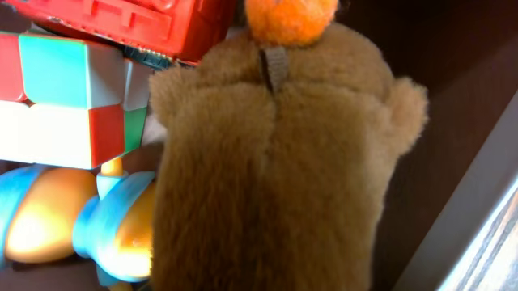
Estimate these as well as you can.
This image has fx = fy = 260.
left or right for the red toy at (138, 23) The answer is left.
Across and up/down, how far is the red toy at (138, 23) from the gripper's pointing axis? It's 3.5 cm left and 7.1 cm up in the gripper's frame.
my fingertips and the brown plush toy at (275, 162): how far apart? Distance is 5.0 cm.
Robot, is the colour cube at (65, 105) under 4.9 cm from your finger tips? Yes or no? no
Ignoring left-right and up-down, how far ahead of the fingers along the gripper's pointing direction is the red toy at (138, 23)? The red toy at (138, 23) is 1.6 cm ahead.
